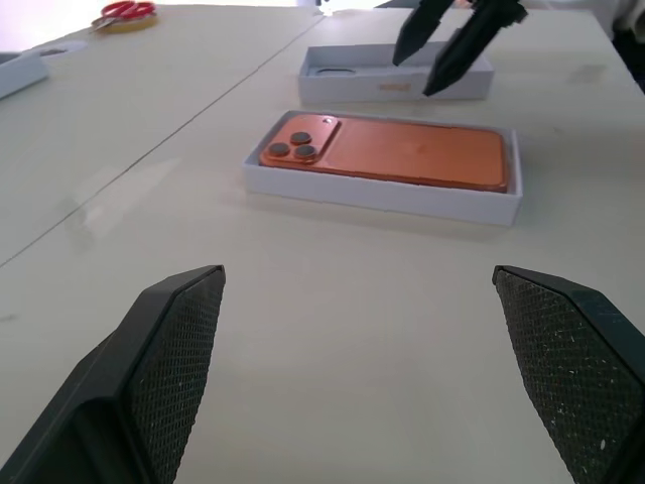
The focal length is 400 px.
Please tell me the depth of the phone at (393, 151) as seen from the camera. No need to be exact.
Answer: 27 cm.
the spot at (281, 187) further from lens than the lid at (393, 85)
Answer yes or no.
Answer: No.
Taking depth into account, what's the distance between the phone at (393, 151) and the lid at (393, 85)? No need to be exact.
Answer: 14 cm.
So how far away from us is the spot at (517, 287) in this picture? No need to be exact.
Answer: 9 cm.
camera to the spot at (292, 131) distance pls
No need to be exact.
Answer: 30 cm.
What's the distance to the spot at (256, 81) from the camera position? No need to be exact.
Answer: 45 cm.
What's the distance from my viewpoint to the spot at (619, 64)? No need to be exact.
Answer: 43 cm.
